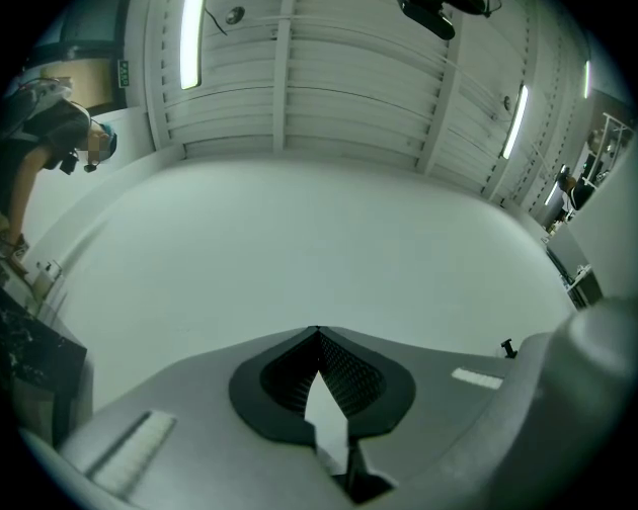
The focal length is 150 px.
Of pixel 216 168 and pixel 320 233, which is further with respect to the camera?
pixel 216 168

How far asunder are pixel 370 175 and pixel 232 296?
118.5 cm

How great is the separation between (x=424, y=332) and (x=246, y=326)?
1.359 ft

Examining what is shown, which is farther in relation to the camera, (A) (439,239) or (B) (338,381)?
(A) (439,239)

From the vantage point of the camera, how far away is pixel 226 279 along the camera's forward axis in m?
0.352

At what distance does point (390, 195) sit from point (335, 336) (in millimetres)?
943

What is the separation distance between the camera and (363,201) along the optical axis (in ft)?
2.380

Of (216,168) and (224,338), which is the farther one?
(216,168)

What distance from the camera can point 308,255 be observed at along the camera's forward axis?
444 millimetres

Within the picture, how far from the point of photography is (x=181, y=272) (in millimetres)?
339

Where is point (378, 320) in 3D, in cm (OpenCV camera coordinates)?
(13.8, 15.2, 32.7)

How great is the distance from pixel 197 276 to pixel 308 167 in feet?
3.322

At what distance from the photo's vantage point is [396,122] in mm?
1306

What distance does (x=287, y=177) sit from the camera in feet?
2.804

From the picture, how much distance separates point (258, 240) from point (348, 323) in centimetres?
35.5

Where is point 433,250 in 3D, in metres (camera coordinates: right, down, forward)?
(0.456, -0.018, 0.524)

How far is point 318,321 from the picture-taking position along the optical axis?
316 mm

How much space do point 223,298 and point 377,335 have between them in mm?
361

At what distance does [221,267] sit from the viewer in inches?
14.69

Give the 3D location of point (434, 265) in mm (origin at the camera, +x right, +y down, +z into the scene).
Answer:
(412, 38, 467)

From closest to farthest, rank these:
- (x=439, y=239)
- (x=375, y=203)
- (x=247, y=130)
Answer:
(x=439, y=239), (x=375, y=203), (x=247, y=130)

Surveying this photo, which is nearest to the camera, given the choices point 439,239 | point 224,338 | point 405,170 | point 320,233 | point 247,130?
point 224,338

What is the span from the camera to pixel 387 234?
557mm
